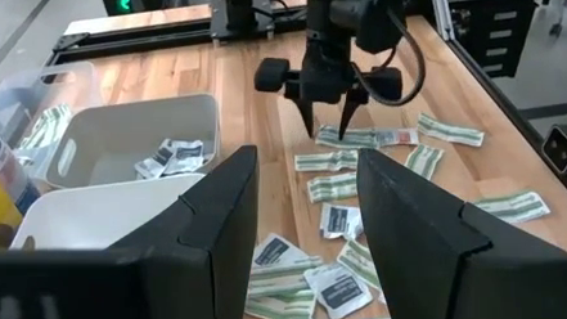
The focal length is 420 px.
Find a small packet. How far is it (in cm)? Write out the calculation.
Location: (343, 293)
Edge pixels: (317, 299), (355, 276)
Apparent size = √((355 − 317)² + (299 − 276)²) = 44 px
True size ≈ 4.4 cm
Distance from the camera = focal length × true size ÷ apparent size = 420 × 4.4 ÷ 44 = 42.0 cm
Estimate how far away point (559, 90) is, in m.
1.909
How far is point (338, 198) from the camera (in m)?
0.493
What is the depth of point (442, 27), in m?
0.755
